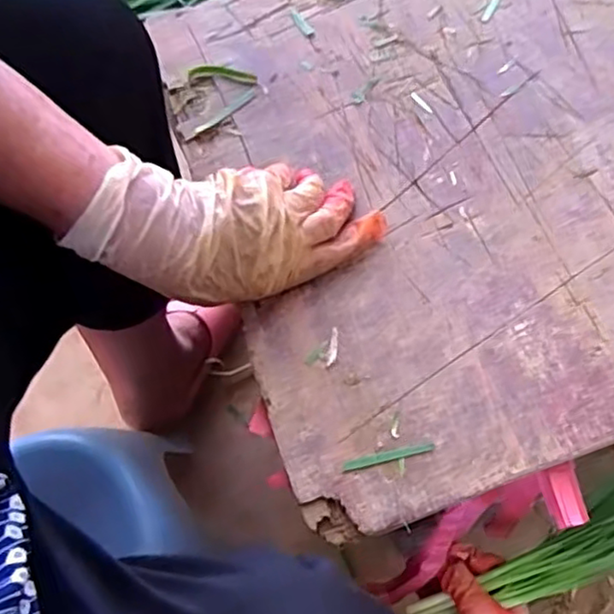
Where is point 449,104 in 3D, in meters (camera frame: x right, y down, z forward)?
(0.121, -0.161, 0.522)

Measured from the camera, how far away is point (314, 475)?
1.355 feet

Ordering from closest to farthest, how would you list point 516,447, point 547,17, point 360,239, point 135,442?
point 516,447 < point 360,239 < point 547,17 < point 135,442

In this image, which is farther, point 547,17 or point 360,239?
point 547,17

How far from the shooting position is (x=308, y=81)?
1.830 ft

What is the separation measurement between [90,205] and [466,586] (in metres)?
0.360

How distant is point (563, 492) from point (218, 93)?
1.386ft

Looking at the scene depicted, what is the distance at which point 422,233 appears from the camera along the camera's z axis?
47.4cm

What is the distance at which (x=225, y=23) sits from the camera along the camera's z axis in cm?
61.2

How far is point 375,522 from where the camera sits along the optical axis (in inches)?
15.34

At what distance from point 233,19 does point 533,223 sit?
1.080 feet

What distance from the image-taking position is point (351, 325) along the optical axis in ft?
1.489

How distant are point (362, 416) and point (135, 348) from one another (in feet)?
1.118

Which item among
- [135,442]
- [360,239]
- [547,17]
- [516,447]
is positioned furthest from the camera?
[135,442]

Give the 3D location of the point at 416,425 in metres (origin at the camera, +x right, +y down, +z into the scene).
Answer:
(0.077, 0.081, 0.413)

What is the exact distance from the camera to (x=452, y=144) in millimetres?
501

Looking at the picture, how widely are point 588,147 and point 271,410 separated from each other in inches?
12.28

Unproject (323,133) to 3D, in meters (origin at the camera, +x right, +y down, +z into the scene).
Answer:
(0.021, -0.134, 0.532)

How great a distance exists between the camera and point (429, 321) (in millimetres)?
440

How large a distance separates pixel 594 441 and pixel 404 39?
372mm

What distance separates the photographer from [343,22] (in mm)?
578

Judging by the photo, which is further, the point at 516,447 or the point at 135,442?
the point at 135,442
